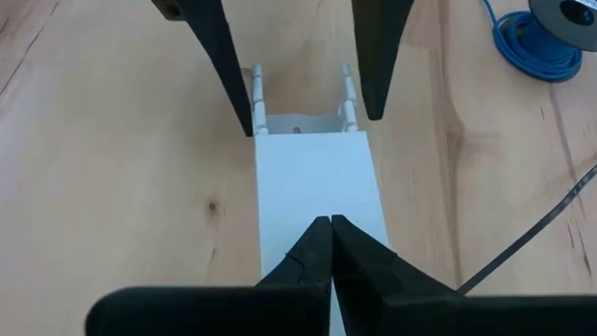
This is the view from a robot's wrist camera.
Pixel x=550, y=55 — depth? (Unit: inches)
9.1 inches
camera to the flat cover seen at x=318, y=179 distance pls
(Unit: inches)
4.7 inches
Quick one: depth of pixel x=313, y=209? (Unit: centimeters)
11.4 centimeters
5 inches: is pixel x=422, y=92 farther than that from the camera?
yep
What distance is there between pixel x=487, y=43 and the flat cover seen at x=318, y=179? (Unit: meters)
0.212 meters
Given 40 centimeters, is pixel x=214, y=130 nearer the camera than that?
yep
